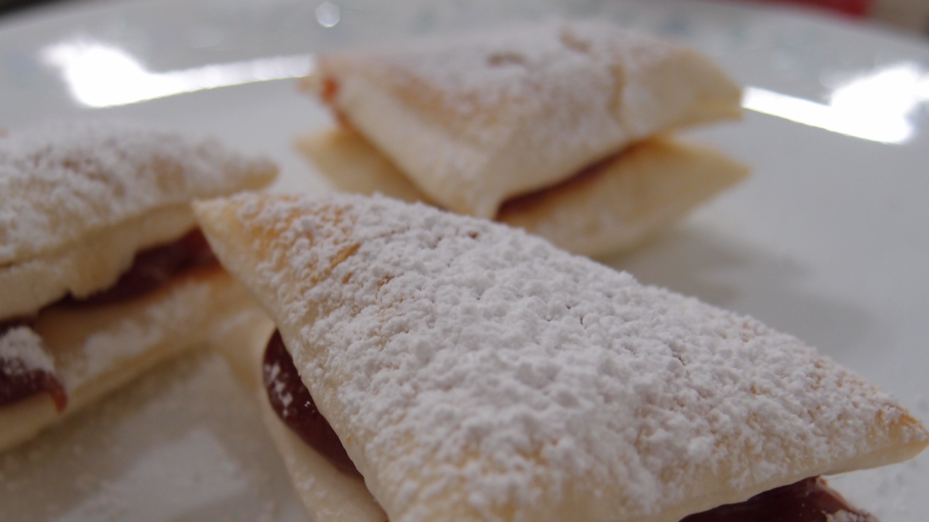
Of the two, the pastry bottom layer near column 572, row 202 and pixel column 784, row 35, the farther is pixel column 784, row 35.
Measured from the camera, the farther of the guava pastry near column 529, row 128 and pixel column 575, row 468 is the guava pastry near column 529, row 128.
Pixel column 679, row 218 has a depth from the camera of 0.159 metres.
